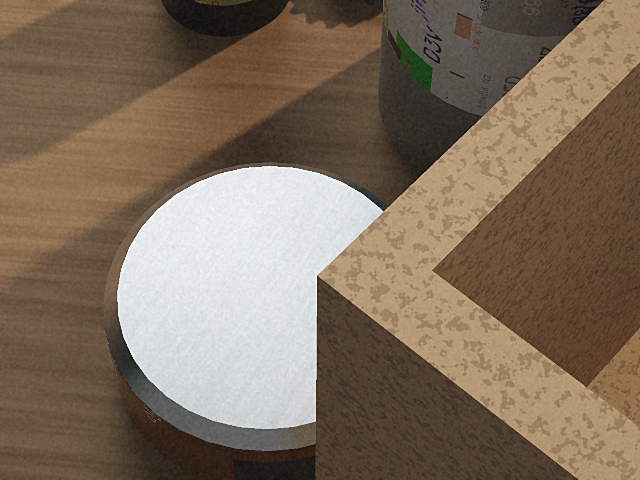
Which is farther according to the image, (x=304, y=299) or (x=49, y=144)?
(x=49, y=144)

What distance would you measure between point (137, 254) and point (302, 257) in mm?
43

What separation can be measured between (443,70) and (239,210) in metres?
0.066

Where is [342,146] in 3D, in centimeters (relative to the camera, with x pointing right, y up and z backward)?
(0.7, 2.8, -46.5)

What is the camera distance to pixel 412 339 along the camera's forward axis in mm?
239

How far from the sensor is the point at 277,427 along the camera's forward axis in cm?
37.9

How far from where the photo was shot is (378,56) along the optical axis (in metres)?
0.483

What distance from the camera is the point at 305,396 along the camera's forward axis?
383 millimetres

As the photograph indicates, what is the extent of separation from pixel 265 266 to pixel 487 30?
3.24 inches

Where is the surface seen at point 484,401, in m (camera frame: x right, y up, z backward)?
(0.025, -0.024, -0.234)

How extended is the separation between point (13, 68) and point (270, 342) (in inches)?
5.66

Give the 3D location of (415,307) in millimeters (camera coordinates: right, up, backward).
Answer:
(15, -10, -242)

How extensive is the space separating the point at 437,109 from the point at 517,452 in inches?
8.07

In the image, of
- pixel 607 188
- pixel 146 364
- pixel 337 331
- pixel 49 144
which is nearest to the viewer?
pixel 337 331

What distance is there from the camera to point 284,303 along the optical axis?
397 mm

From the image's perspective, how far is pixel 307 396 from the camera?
0.383m

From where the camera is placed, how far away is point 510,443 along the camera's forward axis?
23.6 centimetres

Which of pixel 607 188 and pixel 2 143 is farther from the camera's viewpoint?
pixel 2 143

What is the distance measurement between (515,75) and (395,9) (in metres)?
0.039

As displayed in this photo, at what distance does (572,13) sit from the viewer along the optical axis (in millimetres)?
383

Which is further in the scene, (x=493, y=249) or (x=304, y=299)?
(x=304, y=299)

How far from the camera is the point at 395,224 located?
0.250m

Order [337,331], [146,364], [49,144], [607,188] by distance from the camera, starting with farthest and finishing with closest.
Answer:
[49,144]
[146,364]
[607,188]
[337,331]
